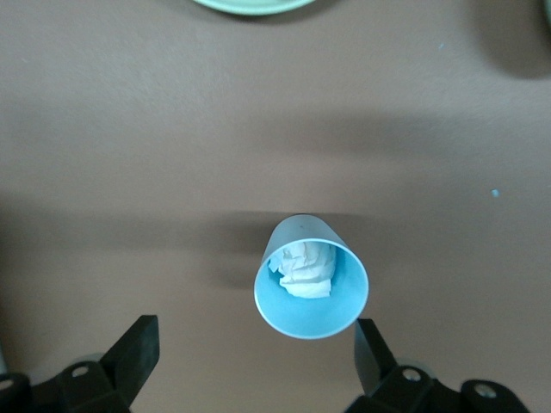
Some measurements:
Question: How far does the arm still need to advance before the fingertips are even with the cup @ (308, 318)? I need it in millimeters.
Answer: about 88 millimeters

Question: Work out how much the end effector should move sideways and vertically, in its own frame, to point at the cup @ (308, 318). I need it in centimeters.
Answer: right by 3.3 centimeters, down by 2.8 centimeters

